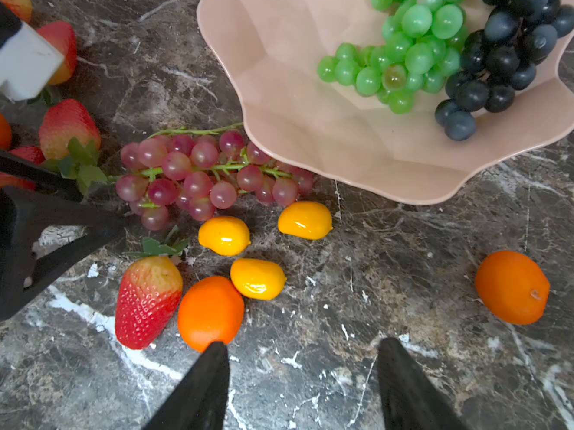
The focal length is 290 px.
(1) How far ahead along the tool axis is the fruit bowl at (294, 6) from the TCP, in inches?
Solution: Roughly 8.6 inches.
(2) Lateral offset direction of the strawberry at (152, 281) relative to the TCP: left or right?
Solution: Left.
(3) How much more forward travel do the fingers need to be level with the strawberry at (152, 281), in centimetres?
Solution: Roughly 8.5 centimetres.
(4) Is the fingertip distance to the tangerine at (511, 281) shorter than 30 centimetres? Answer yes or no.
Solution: Yes.
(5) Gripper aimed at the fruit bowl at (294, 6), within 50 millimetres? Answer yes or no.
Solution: No.
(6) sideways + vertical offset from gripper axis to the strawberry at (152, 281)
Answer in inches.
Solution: Left: 3.8 inches, down: 2.0 inches.
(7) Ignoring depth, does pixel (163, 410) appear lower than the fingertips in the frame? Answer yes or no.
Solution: Yes.
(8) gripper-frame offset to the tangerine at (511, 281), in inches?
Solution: Right: 5.3 inches, down: 1.8 inches, forward: 3.1 inches.
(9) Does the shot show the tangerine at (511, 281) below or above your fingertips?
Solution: Above.
